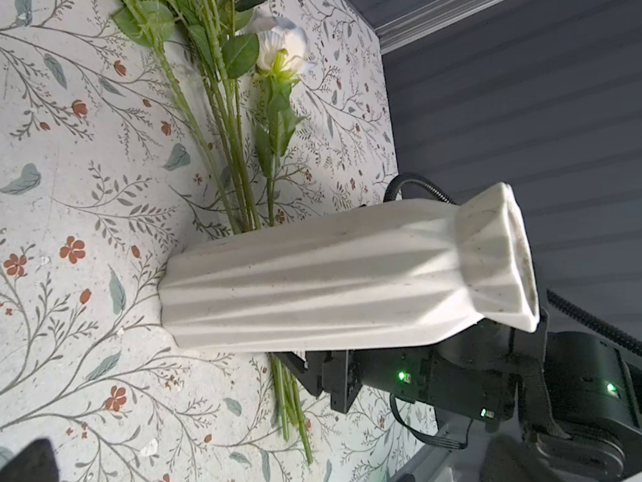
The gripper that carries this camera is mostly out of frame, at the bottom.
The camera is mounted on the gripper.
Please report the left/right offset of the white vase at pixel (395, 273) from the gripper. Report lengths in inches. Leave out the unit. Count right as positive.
2.6
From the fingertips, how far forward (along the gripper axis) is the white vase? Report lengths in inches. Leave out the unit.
4.8
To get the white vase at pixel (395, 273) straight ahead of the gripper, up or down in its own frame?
down
